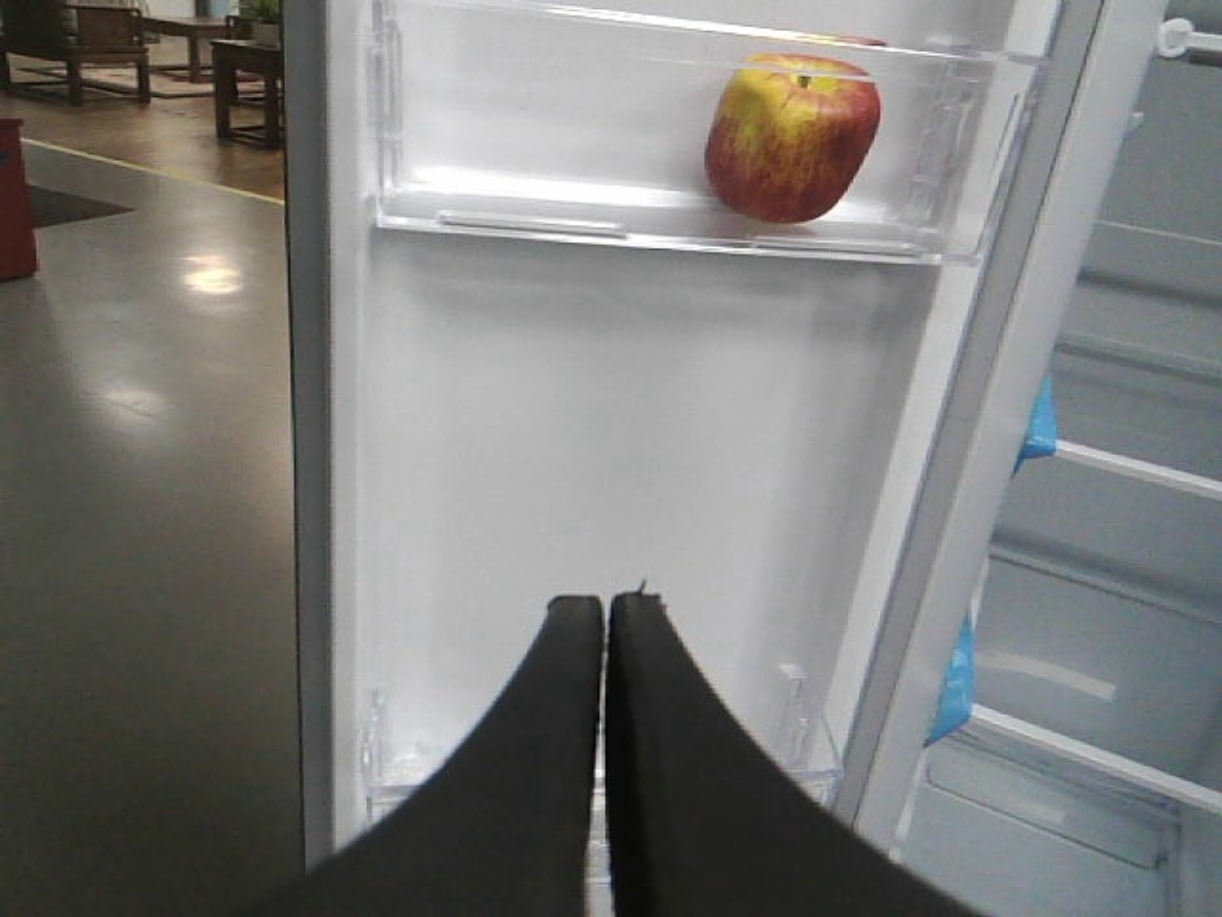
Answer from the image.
Jaw opening for the apple?
[A] 68 millimeters [B] 36 millimeters
[A]
